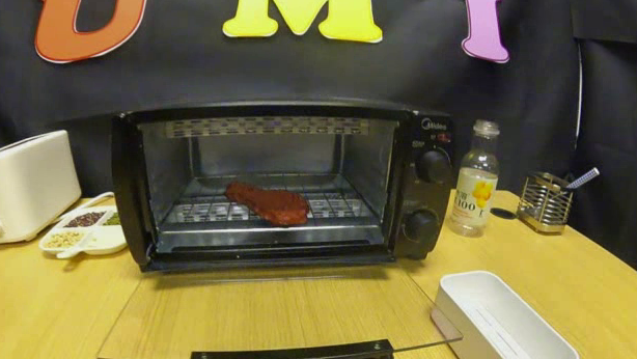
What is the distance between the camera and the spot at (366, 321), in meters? 0.282 m.
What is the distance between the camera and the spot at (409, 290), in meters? 0.333 m.
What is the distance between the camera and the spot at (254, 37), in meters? 0.643 m.
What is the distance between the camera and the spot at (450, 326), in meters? 0.244 m.
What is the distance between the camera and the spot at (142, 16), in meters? 0.572 m.
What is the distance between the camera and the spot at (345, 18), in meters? 0.668 m.
